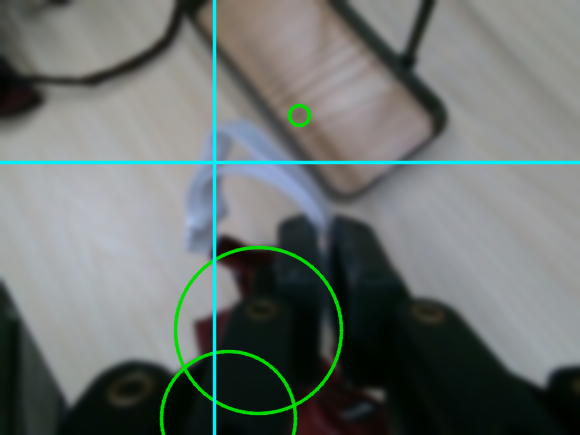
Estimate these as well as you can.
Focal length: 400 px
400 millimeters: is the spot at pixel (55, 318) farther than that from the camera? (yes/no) no
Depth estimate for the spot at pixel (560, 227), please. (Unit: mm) about 278 millimeters
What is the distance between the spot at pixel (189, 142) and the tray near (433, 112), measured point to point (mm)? about 180 millimeters
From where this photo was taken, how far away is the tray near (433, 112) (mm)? about 280 millimeters
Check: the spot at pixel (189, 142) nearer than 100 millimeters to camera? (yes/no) no
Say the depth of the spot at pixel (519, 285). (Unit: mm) about 272 millimeters
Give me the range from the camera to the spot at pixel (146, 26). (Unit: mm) about 319 millimeters
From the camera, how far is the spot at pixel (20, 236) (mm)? about 289 millimeters
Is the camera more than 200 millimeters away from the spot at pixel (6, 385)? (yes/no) yes
